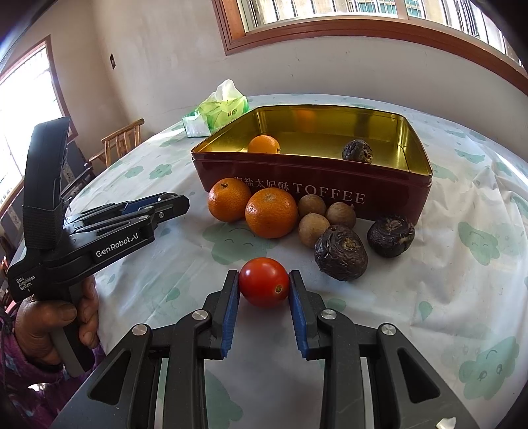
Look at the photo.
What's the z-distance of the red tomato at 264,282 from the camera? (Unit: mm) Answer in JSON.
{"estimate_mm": 101}
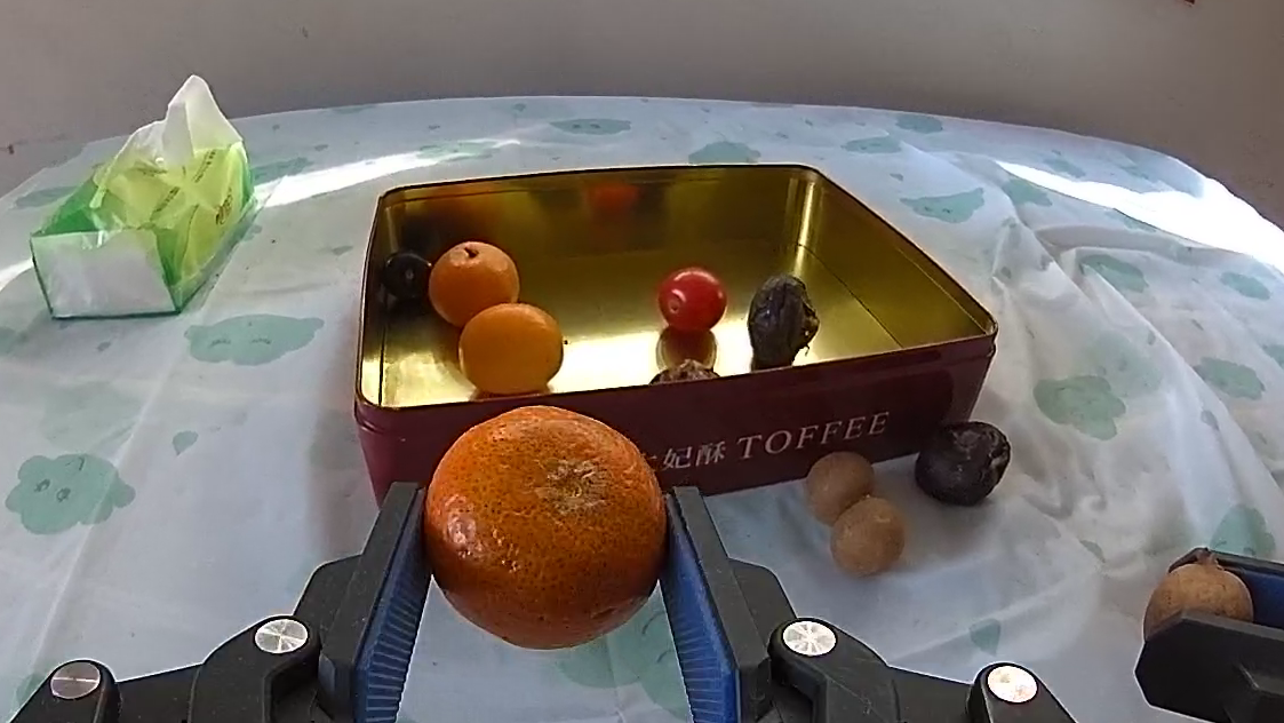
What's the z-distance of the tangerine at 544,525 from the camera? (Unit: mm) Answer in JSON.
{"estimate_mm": 101}
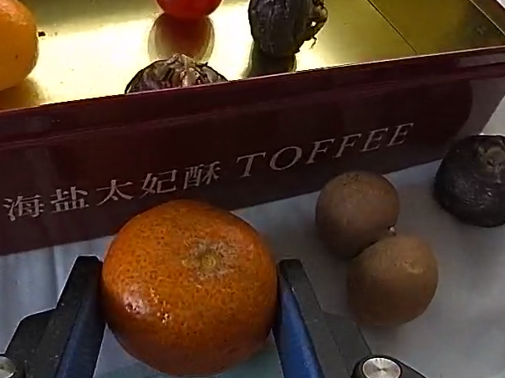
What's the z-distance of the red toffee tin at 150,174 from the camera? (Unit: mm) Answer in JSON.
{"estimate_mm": 127}
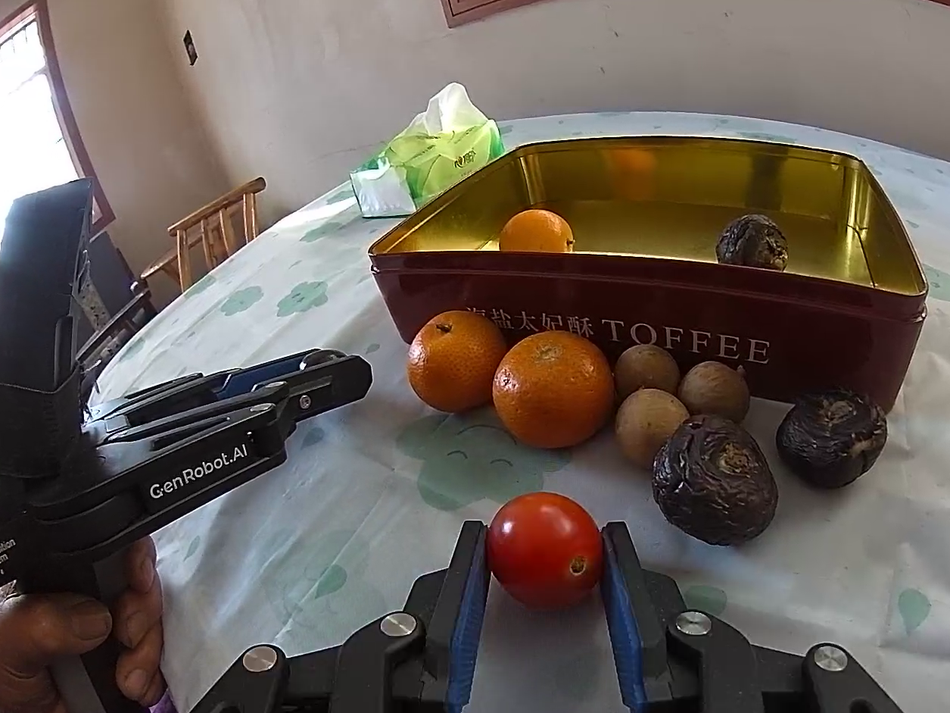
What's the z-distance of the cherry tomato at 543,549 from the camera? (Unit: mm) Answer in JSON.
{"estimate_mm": 102}
